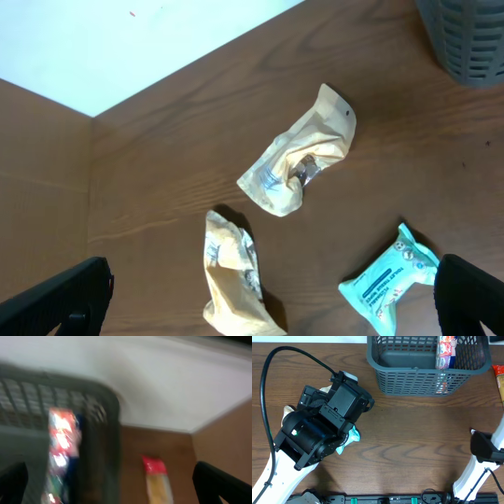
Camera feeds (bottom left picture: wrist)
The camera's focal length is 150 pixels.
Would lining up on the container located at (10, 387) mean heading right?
no

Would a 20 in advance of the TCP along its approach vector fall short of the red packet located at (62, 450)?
no

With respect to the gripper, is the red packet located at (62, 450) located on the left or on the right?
left

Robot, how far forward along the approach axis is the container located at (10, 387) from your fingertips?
roughly 24.1 cm

